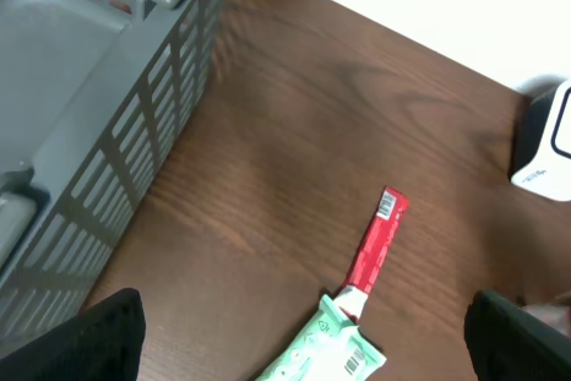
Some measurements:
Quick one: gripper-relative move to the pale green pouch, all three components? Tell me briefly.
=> Go 1.1 in right, 9.7 in down and 7.2 in forward.
